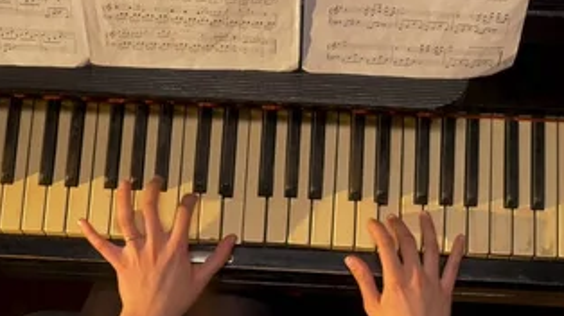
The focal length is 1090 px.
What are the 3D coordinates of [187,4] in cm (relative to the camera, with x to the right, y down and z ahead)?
(-12, -19, 135)

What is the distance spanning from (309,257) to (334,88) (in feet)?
0.86

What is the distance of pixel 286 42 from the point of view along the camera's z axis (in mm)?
1385

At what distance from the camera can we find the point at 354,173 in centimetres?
158

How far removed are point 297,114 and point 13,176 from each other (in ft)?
1.39

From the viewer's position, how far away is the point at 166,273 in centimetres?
156

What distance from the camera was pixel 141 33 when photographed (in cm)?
139

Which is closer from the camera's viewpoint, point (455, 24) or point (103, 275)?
point (455, 24)

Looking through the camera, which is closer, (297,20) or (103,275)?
(297,20)

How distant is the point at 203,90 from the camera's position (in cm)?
148

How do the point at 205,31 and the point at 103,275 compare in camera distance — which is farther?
the point at 103,275

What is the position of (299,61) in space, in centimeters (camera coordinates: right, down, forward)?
(2, -12, 142)

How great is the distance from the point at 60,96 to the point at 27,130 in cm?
10

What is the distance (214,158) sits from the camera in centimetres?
159

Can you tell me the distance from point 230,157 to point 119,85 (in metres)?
0.20

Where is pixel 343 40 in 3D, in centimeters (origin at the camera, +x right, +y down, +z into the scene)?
(8, -15, 138)

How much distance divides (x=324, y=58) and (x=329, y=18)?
0.21ft

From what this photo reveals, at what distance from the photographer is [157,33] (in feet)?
4.54

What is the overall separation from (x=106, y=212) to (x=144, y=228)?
0.06 metres

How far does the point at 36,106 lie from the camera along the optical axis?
5.25ft

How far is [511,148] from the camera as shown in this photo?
62.7 inches
